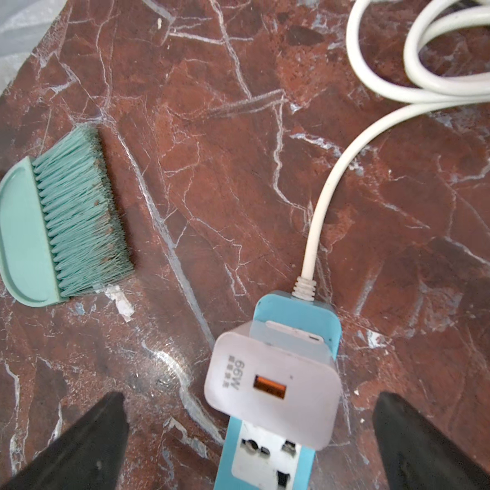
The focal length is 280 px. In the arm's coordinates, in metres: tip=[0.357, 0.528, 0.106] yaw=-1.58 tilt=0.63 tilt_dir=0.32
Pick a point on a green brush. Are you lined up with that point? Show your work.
Green brush: pixel (56, 247)
Where the gripper would land, going straight down: (258, 392)
Gap right in the image ≈ -0.179 m
Gap up in the image ≈ 0.064 m
Image right, in the arm's axes = (cos(yaw), sin(yaw)) = (cos(-1.58), sin(-1.58)) = (-0.009, -1.000)
Image up, in the arm's axes = (-sin(yaw), cos(yaw)) = (1.000, -0.009)
Move = gap right × image right + gap up × image up = -0.179 × (-0.009, -1.000) + 0.064 × (1.000, -0.009) = (0.066, 0.178) m
New position = tip + move = (0.357, 0.528) + (0.066, 0.178) = (0.423, 0.706) m
Distance to move = √(0.066² + 0.178²) = 0.190 m
Lined up (within 0.02 m)? 0.190 ≥ 0.02, so no
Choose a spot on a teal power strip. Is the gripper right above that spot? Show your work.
Teal power strip: pixel (312, 317)
Where the gripper would land, going straight down: (258, 392)
Gap right in the image ≈ 0.020 m
Gap up in the image ≈ 0.021 m
Image right, in the arm's axes = (cos(yaw), sin(yaw)) = (cos(-1.58), sin(-1.58)) = (-0.009, -1.000)
Image up, in the arm's axes = (-sin(yaw), cos(yaw)) = (1.000, -0.009)
Move = gap right × image right + gap up × image up = 0.020 × (-0.009, -1.000) + 0.021 × (1.000, -0.009) = (0.021, -0.020) m
New position = tip + move = (0.357, 0.528) + (0.021, -0.020) = (0.378, 0.508) m
Distance to move = √(0.021² + (-0.020)²) = 0.029 m
Lined up (within 0.02 m)? 0.029 ≥ 0.02, so no
